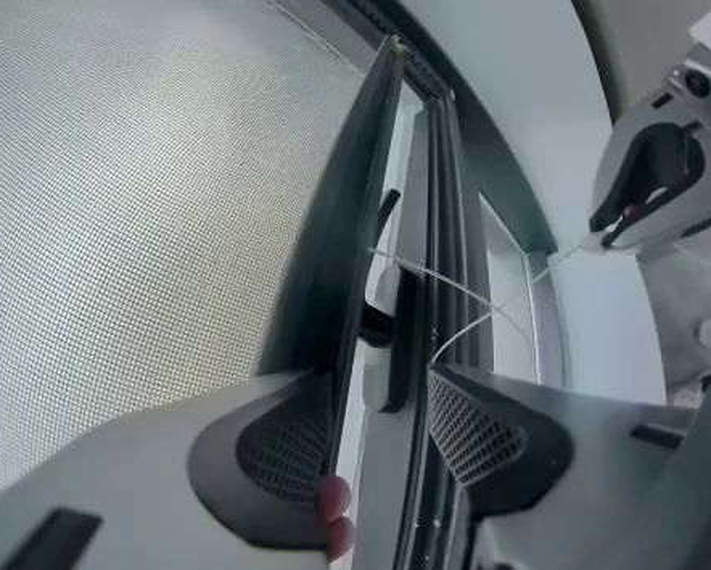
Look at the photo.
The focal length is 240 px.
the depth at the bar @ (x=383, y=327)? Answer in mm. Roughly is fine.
181
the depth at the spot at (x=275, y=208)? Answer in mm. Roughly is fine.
182
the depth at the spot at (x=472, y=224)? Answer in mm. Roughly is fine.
230
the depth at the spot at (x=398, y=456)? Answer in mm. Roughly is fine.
162
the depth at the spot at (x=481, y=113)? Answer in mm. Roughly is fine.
366
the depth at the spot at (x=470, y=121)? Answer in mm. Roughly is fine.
382
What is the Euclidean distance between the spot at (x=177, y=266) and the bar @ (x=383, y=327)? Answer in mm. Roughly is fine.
144
